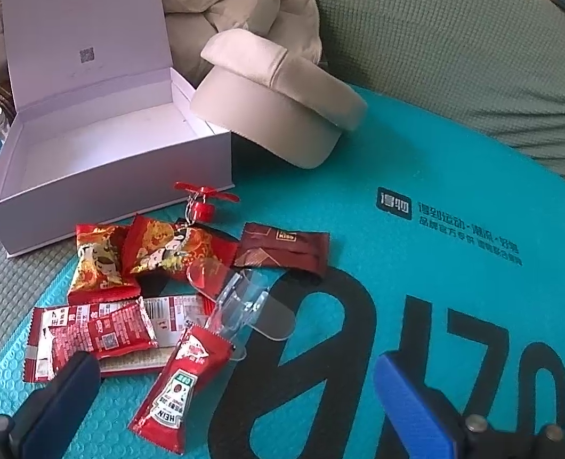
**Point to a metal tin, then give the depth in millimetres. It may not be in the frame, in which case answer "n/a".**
n/a

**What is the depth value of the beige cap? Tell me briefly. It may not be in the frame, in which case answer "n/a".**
Close to 275 millimetres.

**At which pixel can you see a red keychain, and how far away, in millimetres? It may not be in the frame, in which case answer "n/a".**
(x=204, y=204), 254 millimetres

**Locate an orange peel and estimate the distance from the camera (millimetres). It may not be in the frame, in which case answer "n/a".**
n/a

